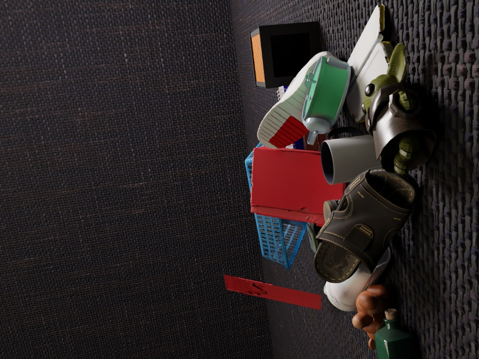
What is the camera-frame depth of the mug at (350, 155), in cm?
82.3
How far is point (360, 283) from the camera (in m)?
0.864
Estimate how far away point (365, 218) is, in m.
0.703
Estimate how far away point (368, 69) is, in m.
0.769
